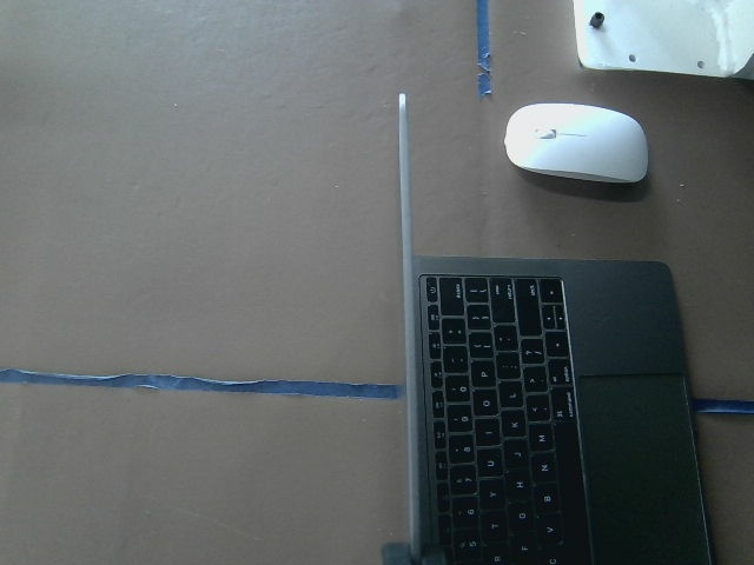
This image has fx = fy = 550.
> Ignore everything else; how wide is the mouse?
5.7 cm
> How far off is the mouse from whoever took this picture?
41.1 cm
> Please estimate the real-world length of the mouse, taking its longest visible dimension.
10.9 cm
